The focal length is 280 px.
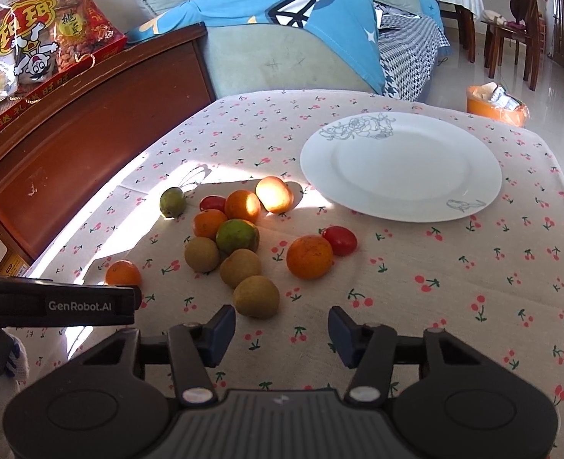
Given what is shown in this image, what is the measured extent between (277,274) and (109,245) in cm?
19.5

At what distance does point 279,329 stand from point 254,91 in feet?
1.50

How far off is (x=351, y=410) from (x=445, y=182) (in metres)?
0.24

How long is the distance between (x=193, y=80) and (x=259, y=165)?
0.30 m

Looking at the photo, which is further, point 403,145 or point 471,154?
point 403,145

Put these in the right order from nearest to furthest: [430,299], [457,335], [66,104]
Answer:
[457,335]
[430,299]
[66,104]

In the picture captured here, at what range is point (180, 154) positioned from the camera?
37.5cm

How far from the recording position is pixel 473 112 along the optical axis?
2.019 feet

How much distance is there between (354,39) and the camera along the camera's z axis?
34.4 centimetres

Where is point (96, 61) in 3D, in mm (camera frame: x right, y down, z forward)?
(-382, -356, 422)

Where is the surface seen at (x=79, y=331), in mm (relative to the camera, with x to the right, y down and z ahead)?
(-182, 88, 196)

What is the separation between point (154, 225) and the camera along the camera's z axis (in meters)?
0.27

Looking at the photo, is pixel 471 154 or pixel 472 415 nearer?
pixel 472 415

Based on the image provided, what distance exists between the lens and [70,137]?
30.4 centimetres

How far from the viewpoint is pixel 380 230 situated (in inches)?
8.35

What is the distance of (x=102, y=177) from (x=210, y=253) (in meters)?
0.29

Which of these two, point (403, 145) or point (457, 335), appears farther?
point (403, 145)

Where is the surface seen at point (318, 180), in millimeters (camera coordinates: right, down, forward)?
(33, -43, 250)

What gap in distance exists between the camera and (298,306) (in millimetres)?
182

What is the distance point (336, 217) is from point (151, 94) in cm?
38.2

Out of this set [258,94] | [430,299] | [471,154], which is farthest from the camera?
[258,94]

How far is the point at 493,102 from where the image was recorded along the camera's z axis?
1.796 ft

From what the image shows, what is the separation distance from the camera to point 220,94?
530mm
